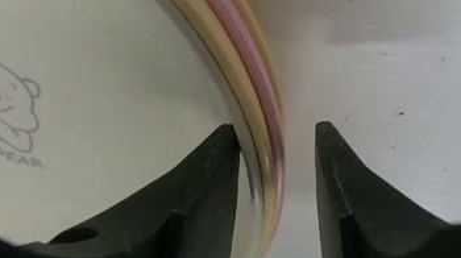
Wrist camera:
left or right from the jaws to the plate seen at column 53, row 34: left
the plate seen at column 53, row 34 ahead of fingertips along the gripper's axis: 3.0 cm
